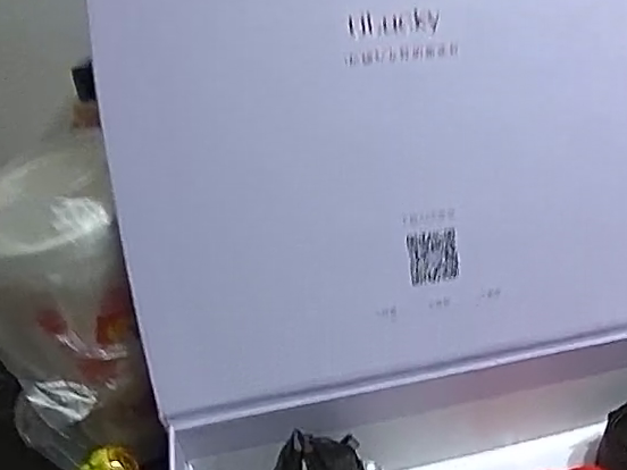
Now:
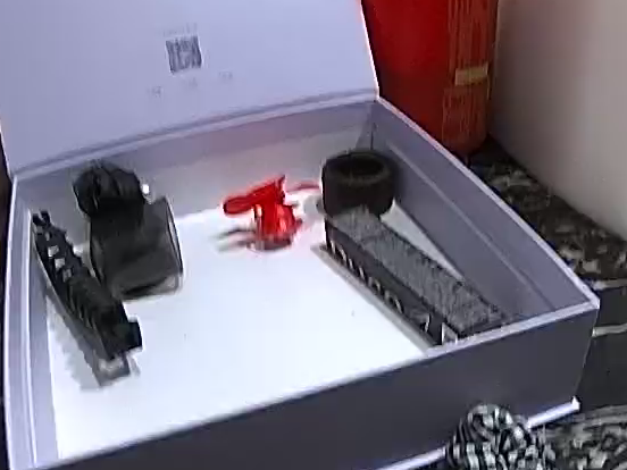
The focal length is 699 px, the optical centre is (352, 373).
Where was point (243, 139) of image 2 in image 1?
[503, 382]
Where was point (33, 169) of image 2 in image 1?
[199, 417]
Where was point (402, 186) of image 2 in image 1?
out of view
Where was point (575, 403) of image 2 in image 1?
out of view
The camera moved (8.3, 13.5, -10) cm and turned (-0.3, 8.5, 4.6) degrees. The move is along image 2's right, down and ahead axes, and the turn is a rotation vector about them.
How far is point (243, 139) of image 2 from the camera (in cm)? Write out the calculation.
Match in image 1: (503, 382)
Lens distortion: too large to triangulate
Estimated depth ≈ 38.8 cm
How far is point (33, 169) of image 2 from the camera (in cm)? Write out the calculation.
Match in image 1: (199, 417)
Lens distortion: too large to triangulate
Estimated depth ≈ 35.0 cm
